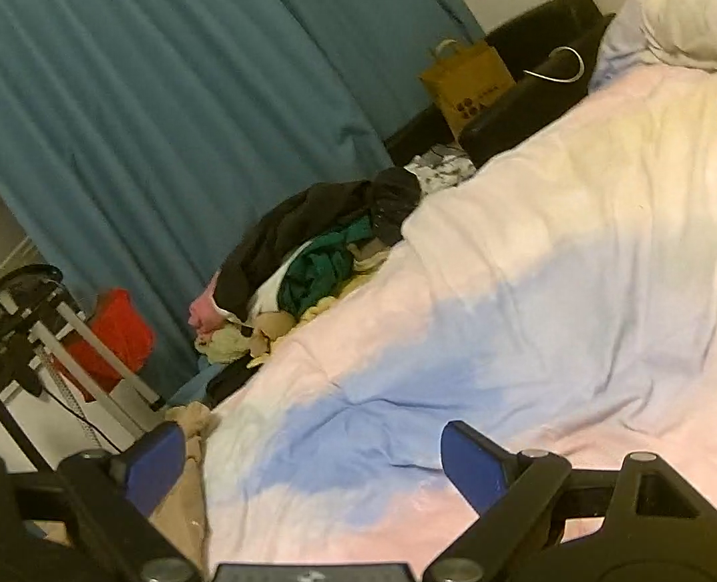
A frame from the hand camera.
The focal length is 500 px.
<question>How far away from the viewer does the teal curtain at (172, 98) sit? (Unit: centimeters) Number only.</question>
<answer>143.3</answer>
<question>How far away from the viewer does the shirt at (189, 498) sit? (Unit: centimeters) Number only.</question>
<answer>43.4</answer>
<question>How far away from the viewer does pixel (489, 131) sit? (Unit: centimeters) Number only.</question>
<answer>103.4</answer>
<question>How far away from the viewer does pixel (19, 346) sit? (Unit: centimeters) Number only.</question>
<answer>99.9</answer>
<question>How far away from the viewer does pixel (256, 69) sit? (Unit: centimeters) Number only.</question>
<answer>149.4</answer>
<question>How far away from the viewer does pixel (576, 358) sit? (Unit: centimeters) Number only.</question>
<answer>33.0</answer>
<question>Say how much deeper pixel (62, 15) sits than pixel (450, 408). (Unit: centimeters) Number only.</question>
<answer>88.4</answer>
<question>How far does the camera sit from pixel (362, 234)? (Unit: centimeters) Number only.</question>
<answer>122.8</answer>
